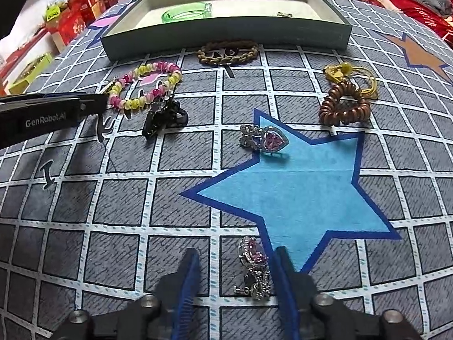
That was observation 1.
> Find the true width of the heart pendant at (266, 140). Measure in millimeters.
17 mm.
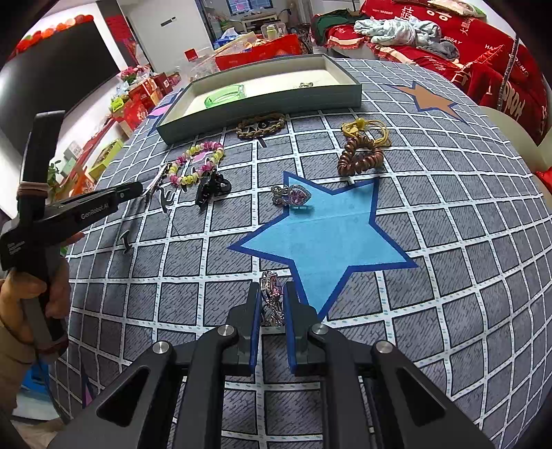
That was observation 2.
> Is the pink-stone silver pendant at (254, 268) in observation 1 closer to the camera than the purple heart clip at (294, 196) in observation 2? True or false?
True.
